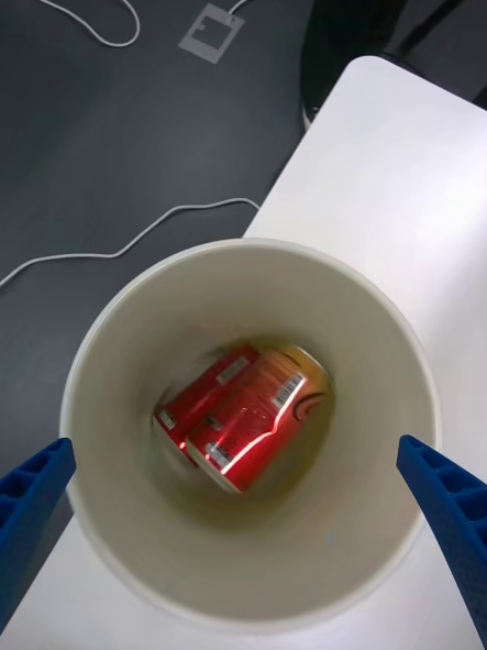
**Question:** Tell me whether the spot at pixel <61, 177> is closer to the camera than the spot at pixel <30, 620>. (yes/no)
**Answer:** no

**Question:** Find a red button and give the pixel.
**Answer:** not in view

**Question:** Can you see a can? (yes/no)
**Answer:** yes

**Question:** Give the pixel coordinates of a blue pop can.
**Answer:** blue pop can not found

